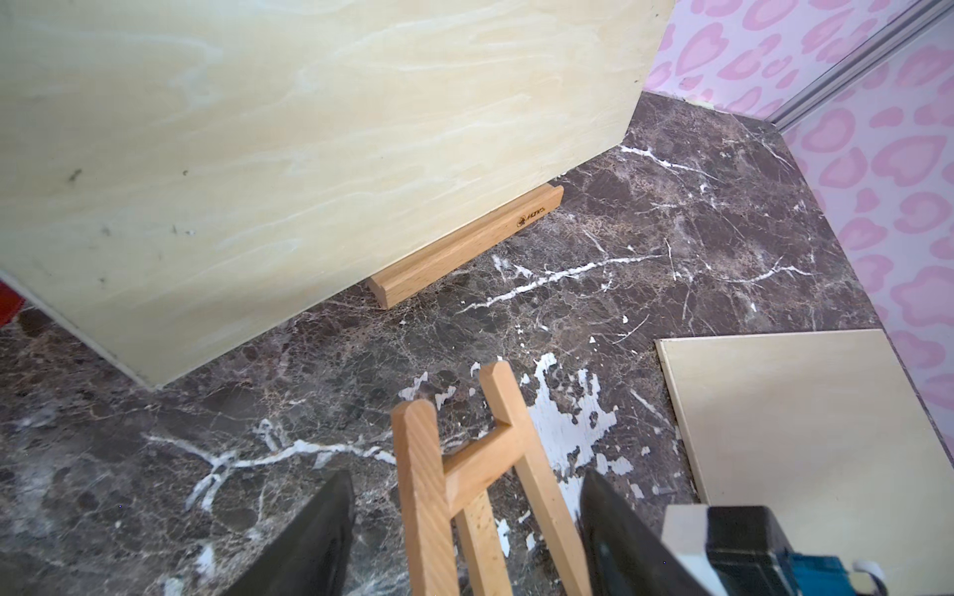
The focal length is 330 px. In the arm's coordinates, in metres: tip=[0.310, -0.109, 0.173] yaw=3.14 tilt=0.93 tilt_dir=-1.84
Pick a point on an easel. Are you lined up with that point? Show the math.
Easel: pixel (488, 458)
Where the gripper would land if it went straight down: (438, 478)
Offset right in the image ~ 0.032 m
Offset up in the image ~ 0.006 m
Image right, in the arm's axes = (cos(yaw), sin(yaw)) = (cos(3.14), sin(3.14)) = (-1.000, 0.002)
Image up, in the arm's axes = (-sin(yaw), cos(yaw)) = (-0.002, -1.000)
Move = offset right * image right + offset up * image up = 0.032 * (-1.000, 0.002) + 0.006 * (-0.002, -1.000) = (-0.032, -0.006) m
Goal = tip + move = (0.310, -0.109) + (-0.032, -0.006) = (0.278, -0.115) m
Distance to move = sqrt((-0.032)**2 + (-0.006)**2) = 0.033 m
Lined up (within 0.02 m)? 0.033 >= 0.02, so no
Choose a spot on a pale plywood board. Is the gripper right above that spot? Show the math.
Pale plywood board: pixel (283, 139)
Where the gripper would land if it went straight down: (438, 478)
Offset right in the image ~ -0.074 m
Offset up in the image ~ 0.125 m
Image right, in the arm's axes = (cos(yaw), sin(yaw)) = (cos(3.14), sin(3.14)) = (-1.000, 0.002)
Image up, in the arm's axes = (-sin(yaw), cos(yaw)) = (-0.002, -1.000)
Move = offset right * image right + offset up * image up = -0.074 * (-1.000, 0.002) + 0.125 * (-0.002, -1.000) = (0.074, -0.125) m
Goal = tip + move = (0.310, -0.109) + (0.074, -0.125) = (0.384, -0.234) m
Distance to move = sqrt(0.074**2 + (-0.125)**2) = 0.145 m
Lined up (within 0.02 m)? 0.145 >= 0.02, so no
